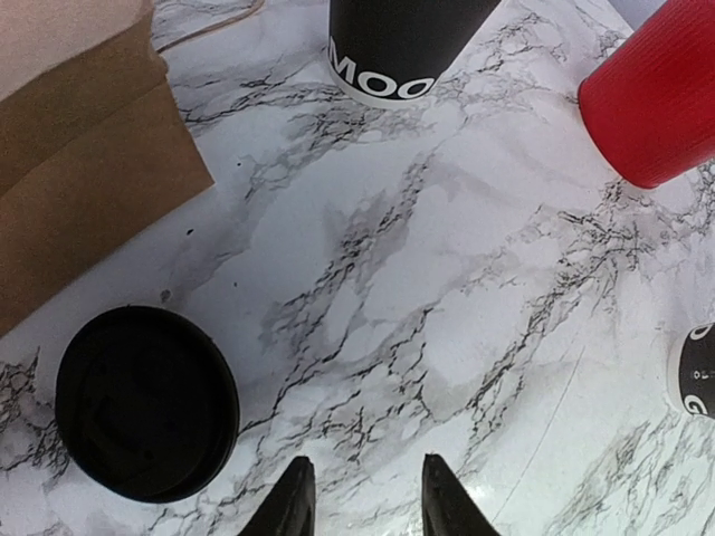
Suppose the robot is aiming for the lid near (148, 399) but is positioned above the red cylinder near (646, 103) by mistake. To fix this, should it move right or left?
left
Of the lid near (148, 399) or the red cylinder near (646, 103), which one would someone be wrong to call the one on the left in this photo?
the red cylinder
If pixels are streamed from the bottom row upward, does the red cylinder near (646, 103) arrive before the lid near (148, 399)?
no
